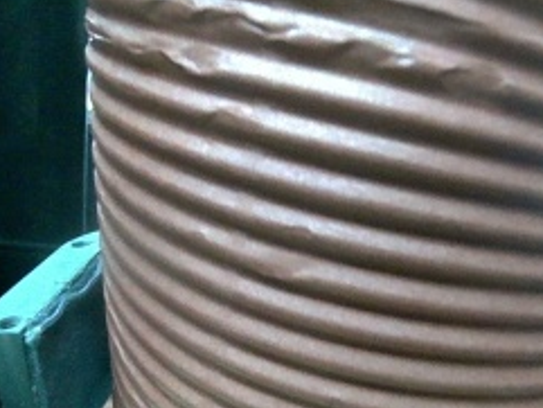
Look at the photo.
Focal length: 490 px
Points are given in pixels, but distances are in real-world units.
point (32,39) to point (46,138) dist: 0.26 m.
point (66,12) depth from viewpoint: 1.31 m.
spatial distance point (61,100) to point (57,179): 0.21 m.
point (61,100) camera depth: 1.33 m.
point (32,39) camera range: 1.33 m.
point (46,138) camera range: 1.34 m.
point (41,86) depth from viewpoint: 1.33 m.
